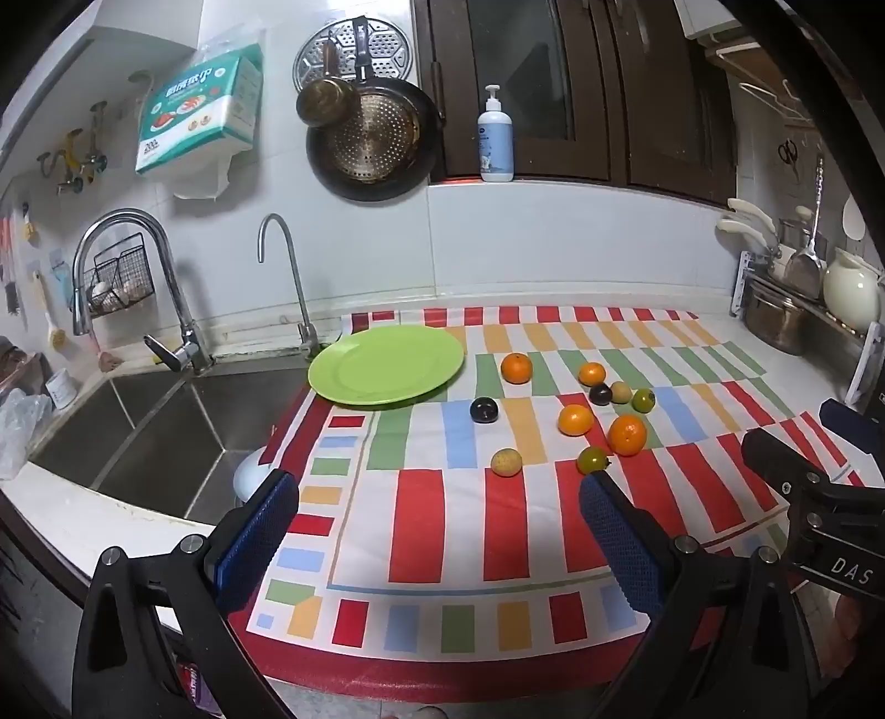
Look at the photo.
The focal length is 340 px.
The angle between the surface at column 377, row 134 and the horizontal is 88 degrees.
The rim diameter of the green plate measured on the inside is 19.1 centimetres.
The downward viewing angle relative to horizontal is 29 degrees.
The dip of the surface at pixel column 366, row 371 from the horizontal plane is 2 degrees.
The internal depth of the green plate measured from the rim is 1.4 centimetres.
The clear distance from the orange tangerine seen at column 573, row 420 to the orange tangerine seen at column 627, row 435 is 2.4 centimetres.
